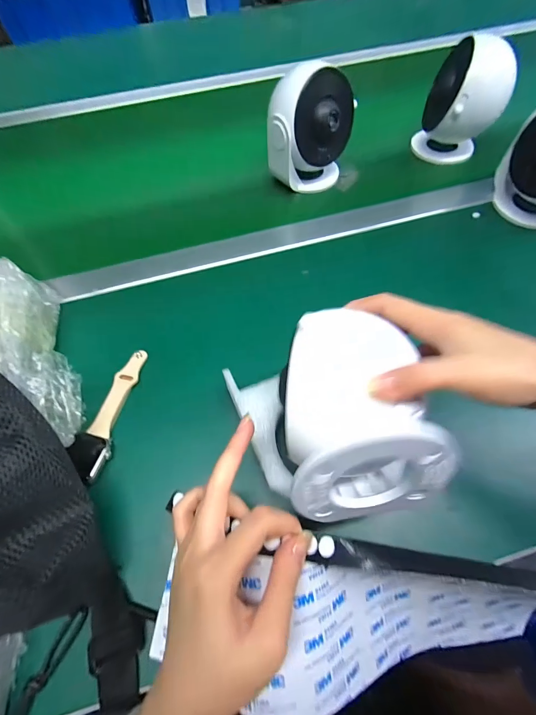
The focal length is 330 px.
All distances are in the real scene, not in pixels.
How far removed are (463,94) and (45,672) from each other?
0.66 m

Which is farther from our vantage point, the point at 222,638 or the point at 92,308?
the point at 92,308

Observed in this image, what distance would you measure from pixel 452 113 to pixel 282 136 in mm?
213

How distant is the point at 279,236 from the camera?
1.547ft

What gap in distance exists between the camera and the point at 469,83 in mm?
378

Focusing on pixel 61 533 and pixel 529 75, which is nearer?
pixel 61 533

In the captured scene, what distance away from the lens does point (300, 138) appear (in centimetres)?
38.3

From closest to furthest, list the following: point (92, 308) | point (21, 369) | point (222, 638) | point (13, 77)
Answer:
point (222, 638), point (21, 369), point (92, 308), point (13, 77)

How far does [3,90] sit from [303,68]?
855 mm

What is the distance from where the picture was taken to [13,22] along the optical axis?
4.533ft

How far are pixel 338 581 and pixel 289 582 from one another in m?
0.05

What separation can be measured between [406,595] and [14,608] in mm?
239

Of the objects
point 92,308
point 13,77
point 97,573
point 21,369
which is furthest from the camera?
point 13,77

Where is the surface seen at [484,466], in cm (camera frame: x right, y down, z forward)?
(30.9, 15.5, 46.4)

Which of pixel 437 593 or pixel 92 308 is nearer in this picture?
pixel 437 593

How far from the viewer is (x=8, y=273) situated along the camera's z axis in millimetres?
295

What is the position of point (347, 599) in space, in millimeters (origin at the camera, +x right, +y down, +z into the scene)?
(50, 151, 203)

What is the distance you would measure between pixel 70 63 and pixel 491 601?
1.31 metres

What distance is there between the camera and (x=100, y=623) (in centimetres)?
21.2

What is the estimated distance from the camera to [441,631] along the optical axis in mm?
249

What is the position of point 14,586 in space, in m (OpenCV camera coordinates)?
(-0.135, 0.122, 0.174)

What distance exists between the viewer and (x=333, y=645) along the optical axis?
7.69 inches

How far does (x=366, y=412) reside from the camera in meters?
0.18
